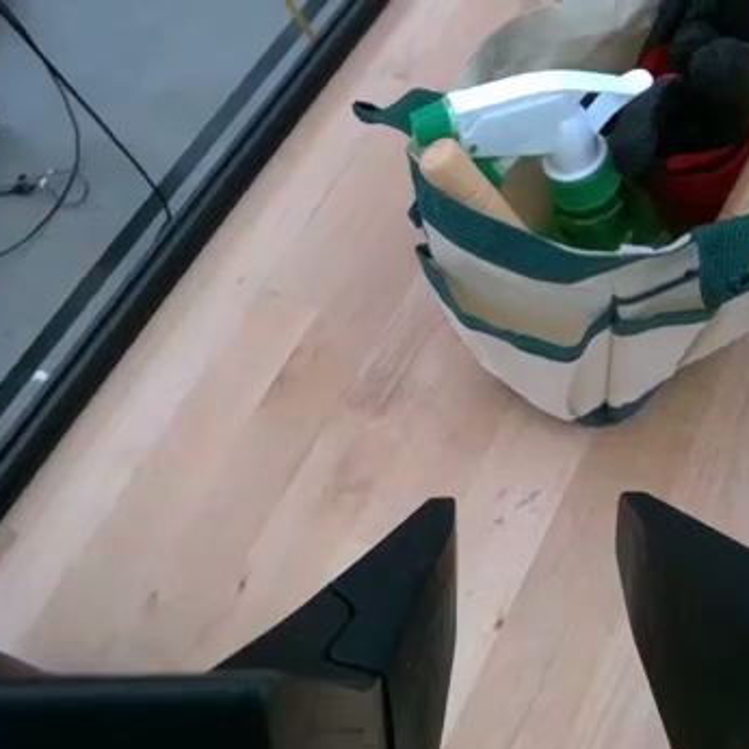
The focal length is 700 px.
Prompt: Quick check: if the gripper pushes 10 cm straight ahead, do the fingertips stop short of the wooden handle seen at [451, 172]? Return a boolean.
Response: True

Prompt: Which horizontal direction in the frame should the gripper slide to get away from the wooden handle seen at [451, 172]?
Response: right

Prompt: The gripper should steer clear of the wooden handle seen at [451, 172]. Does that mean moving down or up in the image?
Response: down

